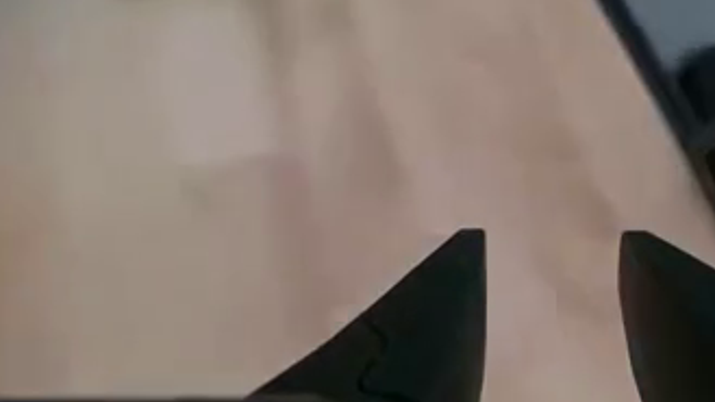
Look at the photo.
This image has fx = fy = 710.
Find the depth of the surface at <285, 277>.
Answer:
29.8cm
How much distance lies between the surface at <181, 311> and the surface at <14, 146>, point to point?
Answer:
10.3cm
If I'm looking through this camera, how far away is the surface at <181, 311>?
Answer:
28.9cm
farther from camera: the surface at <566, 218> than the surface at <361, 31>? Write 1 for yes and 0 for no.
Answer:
0
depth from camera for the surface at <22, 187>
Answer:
31.1cm
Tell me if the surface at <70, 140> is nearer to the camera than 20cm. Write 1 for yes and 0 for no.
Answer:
0
